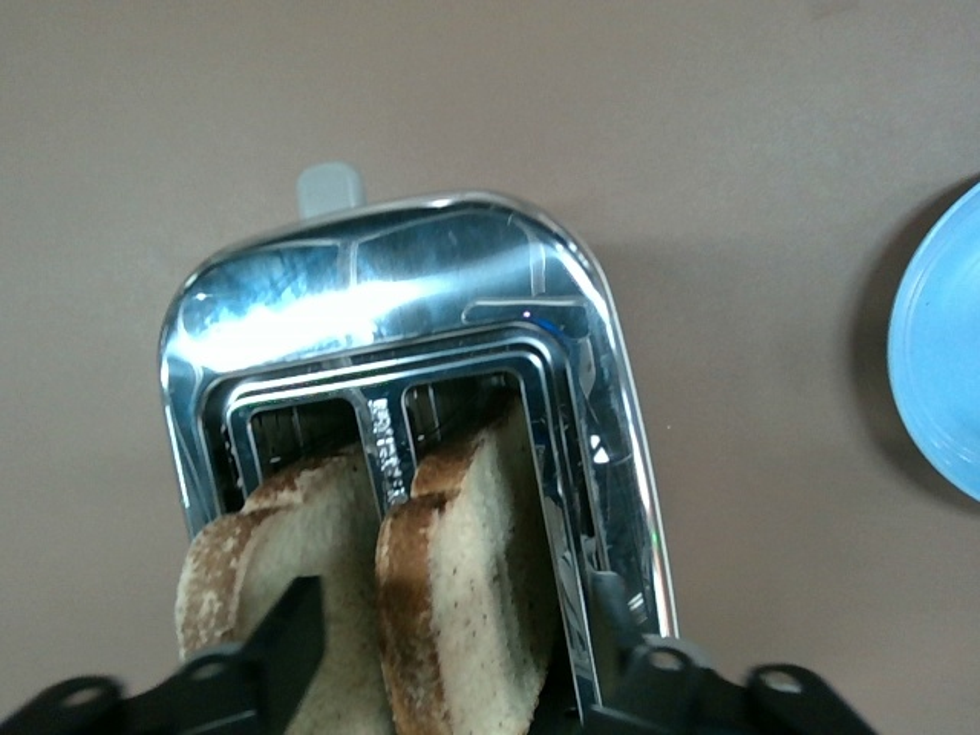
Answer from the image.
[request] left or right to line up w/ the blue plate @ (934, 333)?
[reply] right
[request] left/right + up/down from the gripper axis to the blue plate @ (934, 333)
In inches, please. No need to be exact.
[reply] right by 10; up by 3
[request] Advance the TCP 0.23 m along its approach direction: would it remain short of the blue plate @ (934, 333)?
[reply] nope
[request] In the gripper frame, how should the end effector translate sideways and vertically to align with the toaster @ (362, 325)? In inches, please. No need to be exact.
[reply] left by 1; up by 3
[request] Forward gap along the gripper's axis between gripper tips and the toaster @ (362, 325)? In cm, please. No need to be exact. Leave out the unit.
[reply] 2
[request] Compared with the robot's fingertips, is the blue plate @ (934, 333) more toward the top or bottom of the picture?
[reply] top
